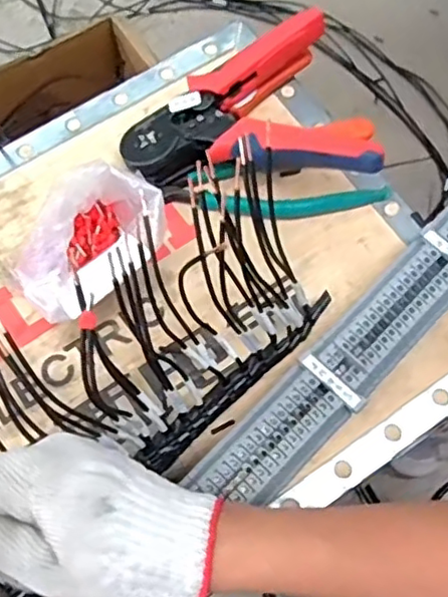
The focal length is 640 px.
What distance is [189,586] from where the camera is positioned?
10.33 inches

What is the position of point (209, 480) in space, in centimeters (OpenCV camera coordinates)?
(-0.8, 9.6, 32.8)

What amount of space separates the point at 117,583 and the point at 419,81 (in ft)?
3.218

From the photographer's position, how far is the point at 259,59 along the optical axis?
1.506ft

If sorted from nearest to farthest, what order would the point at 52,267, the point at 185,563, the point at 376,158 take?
the point at 185,563
the point at 52,267
the point at 376,158

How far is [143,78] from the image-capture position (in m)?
0.496

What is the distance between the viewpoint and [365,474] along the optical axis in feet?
1.241

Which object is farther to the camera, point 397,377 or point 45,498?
point 397,377

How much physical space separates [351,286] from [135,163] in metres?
0.168

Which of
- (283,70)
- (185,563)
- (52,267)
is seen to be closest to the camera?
(185,563)

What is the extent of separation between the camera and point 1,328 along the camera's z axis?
40.3 centimetres

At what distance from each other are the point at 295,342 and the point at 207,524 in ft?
0.512

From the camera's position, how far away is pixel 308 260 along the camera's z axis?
0.436 m

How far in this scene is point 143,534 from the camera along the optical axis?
26.6 cm

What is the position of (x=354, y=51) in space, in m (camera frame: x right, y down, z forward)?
(0.210, -0.396, 1.058)

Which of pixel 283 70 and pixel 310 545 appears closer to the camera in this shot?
pixel 310 545

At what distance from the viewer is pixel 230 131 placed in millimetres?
429

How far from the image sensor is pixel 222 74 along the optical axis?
459 mm

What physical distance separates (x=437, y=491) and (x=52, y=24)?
2.974 feet

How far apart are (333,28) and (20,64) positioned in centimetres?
58.1

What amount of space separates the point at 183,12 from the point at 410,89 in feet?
1.275

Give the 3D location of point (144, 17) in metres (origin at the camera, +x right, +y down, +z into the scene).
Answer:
(-0.129, -0.451, 1.062)

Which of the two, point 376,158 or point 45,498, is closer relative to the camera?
point 45,498
